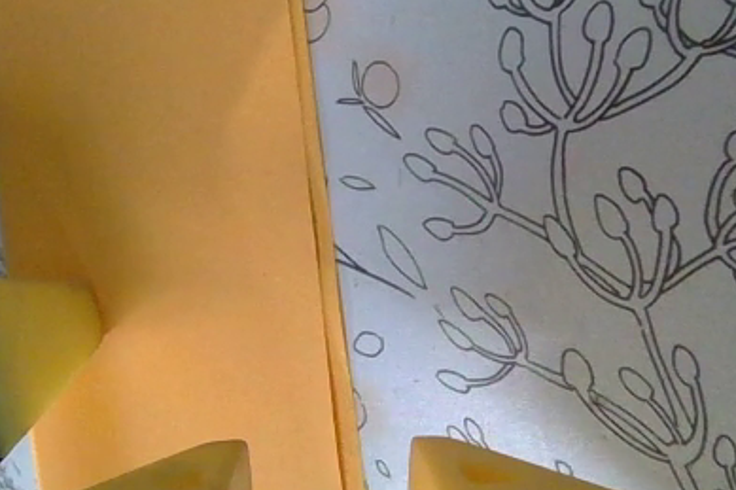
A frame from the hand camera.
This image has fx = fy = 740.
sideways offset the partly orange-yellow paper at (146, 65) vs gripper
3.5 centimeters left to line up with the partly orange-yellow paper at (146, 65).
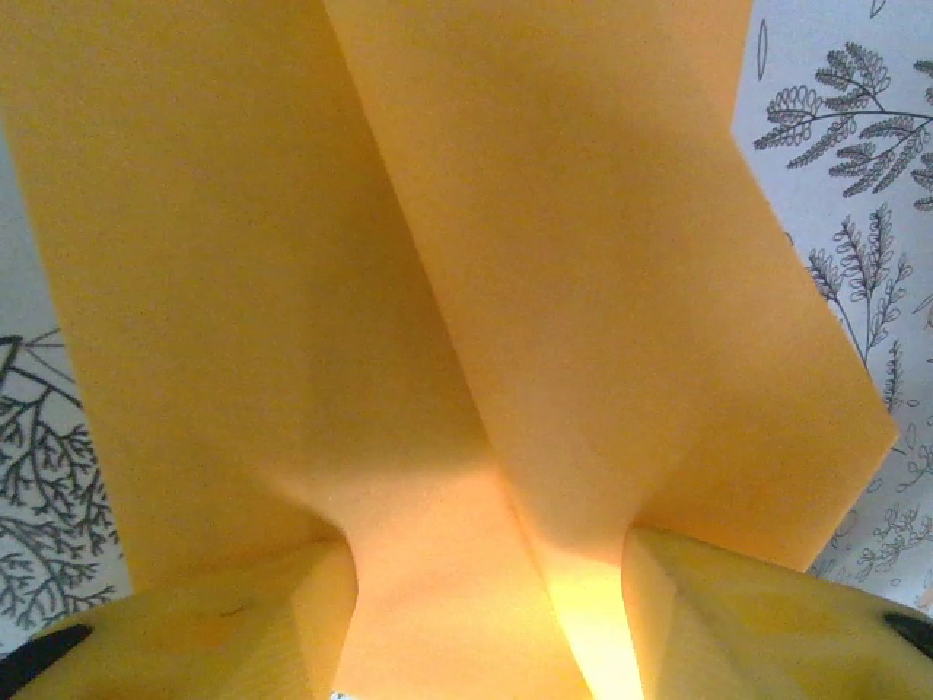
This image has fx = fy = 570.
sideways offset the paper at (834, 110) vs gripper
6.4 centimeters right to line up with the paper at (834, 110).
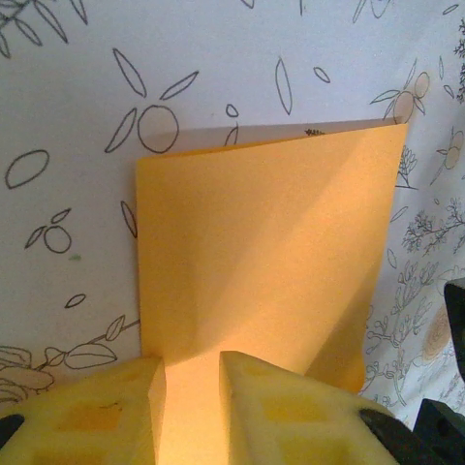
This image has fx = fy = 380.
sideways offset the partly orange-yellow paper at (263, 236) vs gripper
1.9 centimeters right to line up with the partly orange-yellow paper at (263, 236).
